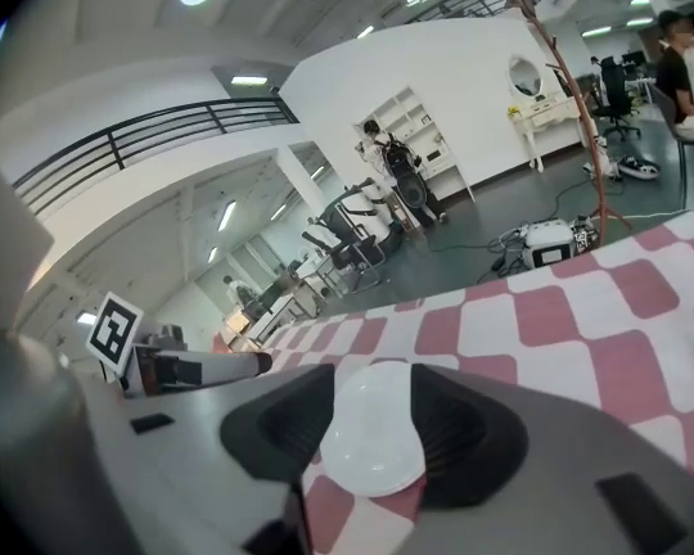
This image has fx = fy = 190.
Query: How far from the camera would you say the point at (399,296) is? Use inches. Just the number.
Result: 69.8
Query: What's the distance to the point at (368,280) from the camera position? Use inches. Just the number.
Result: 99.3
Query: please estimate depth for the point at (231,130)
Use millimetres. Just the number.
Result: 2492
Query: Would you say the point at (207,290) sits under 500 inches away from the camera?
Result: Yes.
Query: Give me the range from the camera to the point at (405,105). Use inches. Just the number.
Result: 87.7
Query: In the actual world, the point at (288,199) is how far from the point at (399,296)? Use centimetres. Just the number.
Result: 520.2
